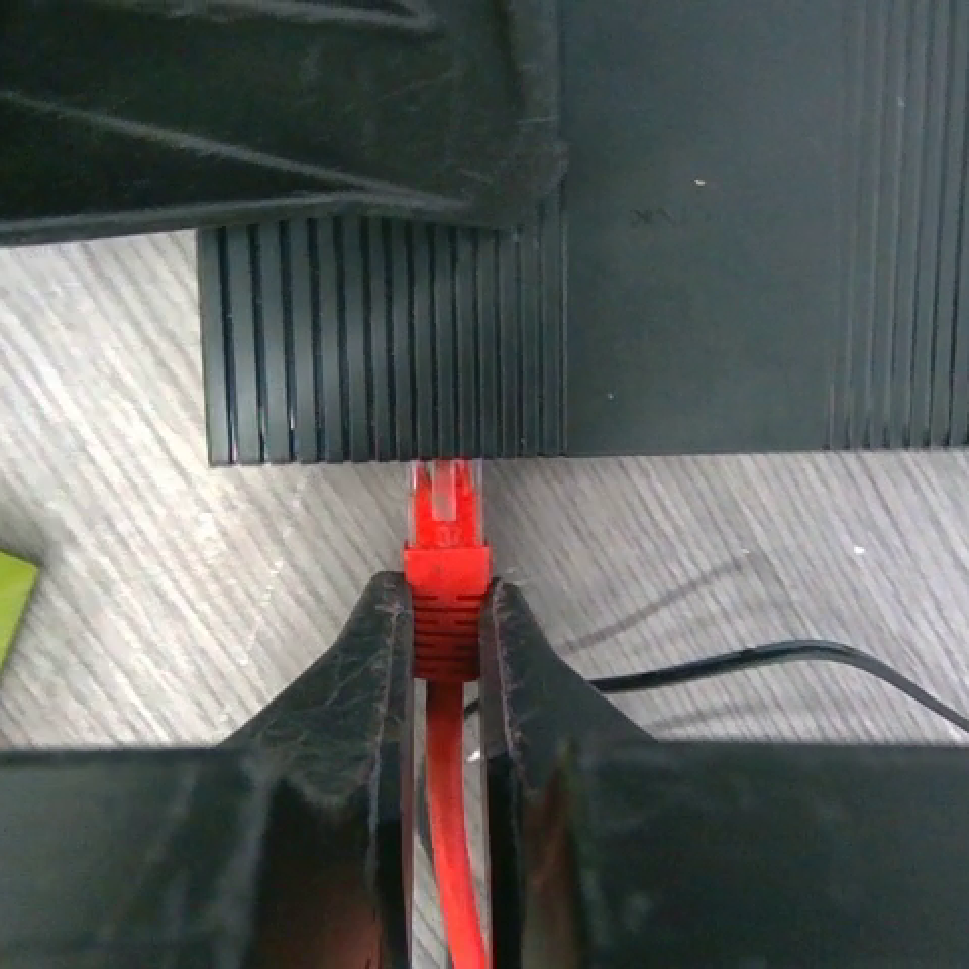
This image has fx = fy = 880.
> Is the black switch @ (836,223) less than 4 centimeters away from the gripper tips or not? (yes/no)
No.
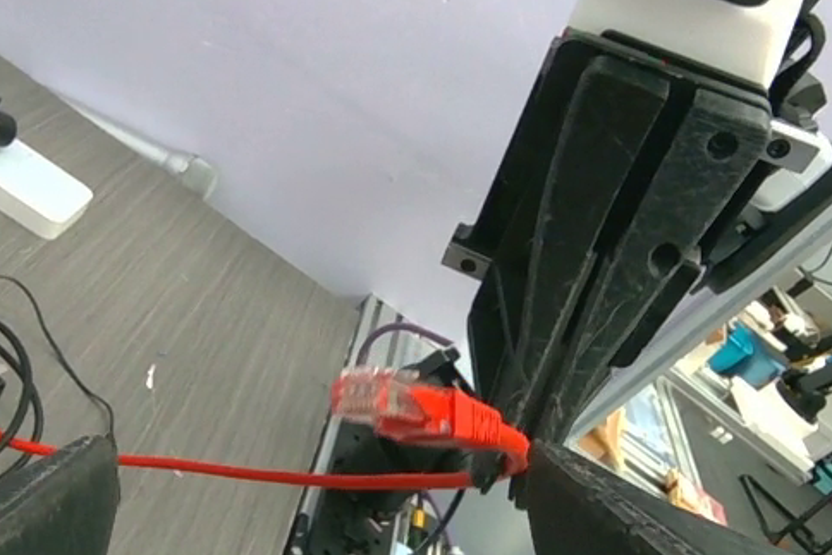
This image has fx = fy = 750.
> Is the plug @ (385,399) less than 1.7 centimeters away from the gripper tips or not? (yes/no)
No.
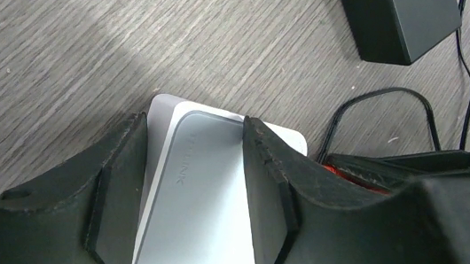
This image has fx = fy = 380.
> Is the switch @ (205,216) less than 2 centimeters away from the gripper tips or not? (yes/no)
No.
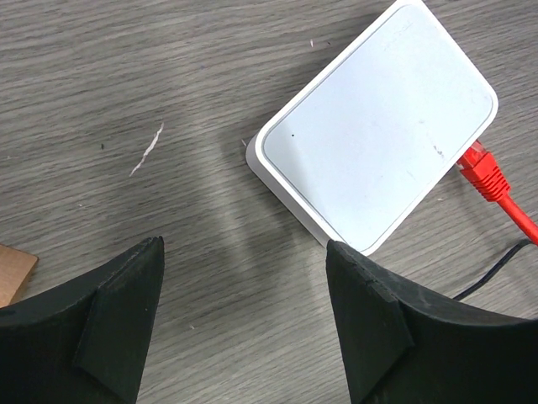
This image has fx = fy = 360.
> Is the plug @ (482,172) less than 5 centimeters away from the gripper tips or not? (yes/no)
No.
